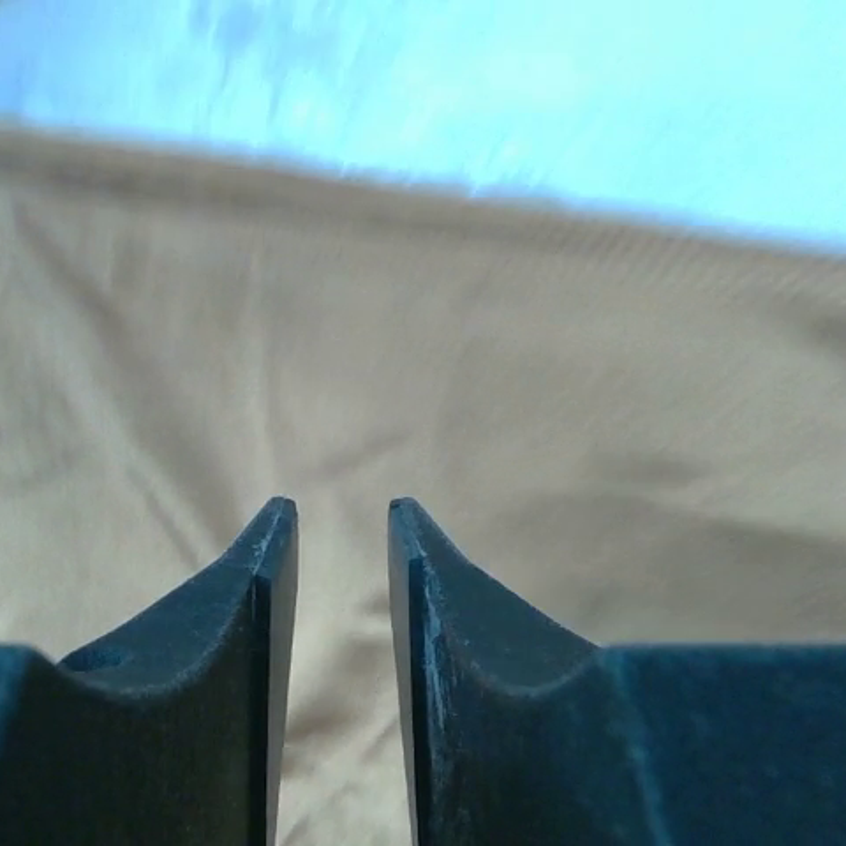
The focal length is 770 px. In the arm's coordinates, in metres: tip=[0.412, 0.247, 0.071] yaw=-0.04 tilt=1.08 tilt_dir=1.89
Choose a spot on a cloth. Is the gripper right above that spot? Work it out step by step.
Cloth: pixel (732, 436)
Where the gripper would land: (469, 509)
Gap right in the image ≈ 0.062 m
Gap up in the image ≈ 0.016 m
Image right, in the arm's axes = (cos(yaw), sin(yaw)) = (cos(-0.04), sin(-0.04)) = (0.999, -0.040)
Image up, in the arm's axes = (-sin(yaw), cos(yaw)) = (0.040, 0.999)
Move = gap right × image right + gap up × image up = 0.062 × (0.999, -0.040) + 0.016 × (0.040, 0.999) = (0.063, 0.014) m
Goal = tip + move = (0.412, 0.247) + (0.063, 0.014) = (0.475, 0.261) m
Distance to move = √(0.063² + 0.014²) = 0.065 m
Lined up (within 0.02 m)? 0.065 ≥ 0.02, so no
